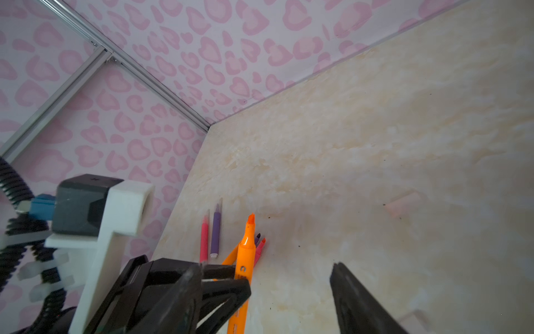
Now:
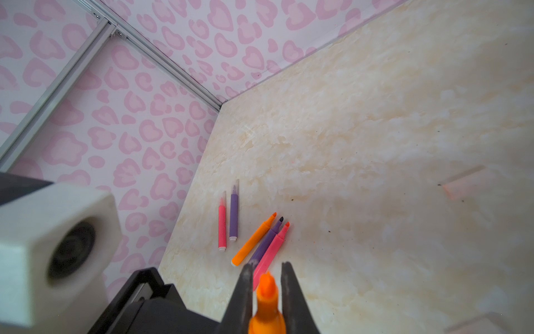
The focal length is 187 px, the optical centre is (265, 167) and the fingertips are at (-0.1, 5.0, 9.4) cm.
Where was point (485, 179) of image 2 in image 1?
[415, 200]
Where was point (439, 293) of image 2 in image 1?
[382, 296]
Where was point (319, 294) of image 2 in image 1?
[289, 305]
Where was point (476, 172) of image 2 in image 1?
[410, 194]
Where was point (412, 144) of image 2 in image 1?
[365, 170]
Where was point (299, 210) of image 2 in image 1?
[275, 227]
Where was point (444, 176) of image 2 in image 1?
[388, 197]
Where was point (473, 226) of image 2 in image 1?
[406, 239]
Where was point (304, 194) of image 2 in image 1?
[280, 212]
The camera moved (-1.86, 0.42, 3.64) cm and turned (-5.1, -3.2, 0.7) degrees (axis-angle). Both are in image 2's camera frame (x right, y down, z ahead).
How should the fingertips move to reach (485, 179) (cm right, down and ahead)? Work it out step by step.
Same point in image 1: (415, 200)
Lens distortion: small
Without the rotation = (415, 200) rotated by (5.1, 3.2, -0.7) degrees = (431, 182)
Disparity in x = 431 - 485 = -54 px
Pixels from centre = 431 - 265 = 166 px
Depth = (focal length * move right - pixels from centre * move ahead) / disparity = (187 * (-1.86) - 166 * 3.64) / (-54) = (-347.82 - 604.24) / (-54) = -952.06 / (-54) = 17.6 cm
Right of the camera ~ 20.8 cm
Down from the camera ~ 1.0 cm
From the fingertips = (right, down, depth) - fingertips = (20.8, 1.0, 17.6) - (-0.1, 5.0, 9.4) = (20.9, -4.0, 8.2) cm
Between the fingers? no
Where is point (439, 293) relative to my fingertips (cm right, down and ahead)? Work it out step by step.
Same point in image 1: (382, 296)
Lens distortion: small
Without the rotation = (382, 296) rotated by (5.1, 3.2, -0.7) degrees = (391, 275)
Disparity in x = 391 - 439 = -48 px
Pixels from centre = 391 - 265 = 126 px
Depth = (focal length * move right - pixels from centre * move ahead) / disparity = (187 * (-1.86) - 126 * 3.64) / (-48) = (-347.82 - 458.64) / (-48) = -806.46 / (-48) = 16.8 cm
Right of the camera ~ 15.7 cm
Down from the camera ~ 10.6 cm
From the fingertips = (right, down, depth) - fingertips = (15.7, 10.6, 16.8) - (-0.1, 5.0, 9.4) = (15.8, 5.6, 7.4) cm
Between the fingers? no
